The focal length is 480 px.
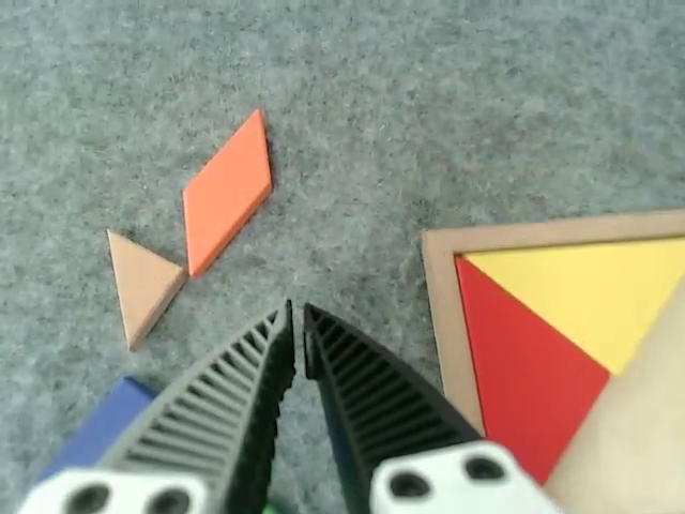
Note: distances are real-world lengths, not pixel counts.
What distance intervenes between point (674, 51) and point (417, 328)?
16.3cm

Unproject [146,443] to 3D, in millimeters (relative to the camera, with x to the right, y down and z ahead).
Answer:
(-34, 32, 84)

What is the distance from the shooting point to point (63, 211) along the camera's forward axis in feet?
0.619

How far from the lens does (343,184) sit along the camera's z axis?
0.192 metres

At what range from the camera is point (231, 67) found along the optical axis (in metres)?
0.209

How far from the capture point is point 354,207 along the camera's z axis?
189mm

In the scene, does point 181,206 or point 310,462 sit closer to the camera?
point 310,462

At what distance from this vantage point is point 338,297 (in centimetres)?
17.9

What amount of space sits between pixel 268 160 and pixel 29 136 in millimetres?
98

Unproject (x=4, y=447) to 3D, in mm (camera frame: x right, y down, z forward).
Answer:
(-115, 64, 164)

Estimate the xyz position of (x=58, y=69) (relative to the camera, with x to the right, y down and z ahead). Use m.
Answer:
(-0.122, -0.082, 0.209)

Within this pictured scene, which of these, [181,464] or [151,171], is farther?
[151,171]

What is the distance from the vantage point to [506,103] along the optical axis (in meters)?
0.200

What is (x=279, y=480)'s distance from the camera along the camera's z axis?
0.532 feet

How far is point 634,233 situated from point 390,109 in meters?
0.106

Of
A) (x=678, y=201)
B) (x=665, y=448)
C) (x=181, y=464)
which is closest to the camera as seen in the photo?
(x=181, y=464)

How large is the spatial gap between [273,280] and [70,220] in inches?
3.27

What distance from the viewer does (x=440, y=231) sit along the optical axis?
0.184 metres

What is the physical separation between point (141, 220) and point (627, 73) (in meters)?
0.207

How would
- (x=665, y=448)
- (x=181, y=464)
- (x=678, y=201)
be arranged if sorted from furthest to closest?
1. (x=678, y=201)
2. (x=665, y=448)
3. (x=181, y=464)

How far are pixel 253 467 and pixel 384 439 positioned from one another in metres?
0.024

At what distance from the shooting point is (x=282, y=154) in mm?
196
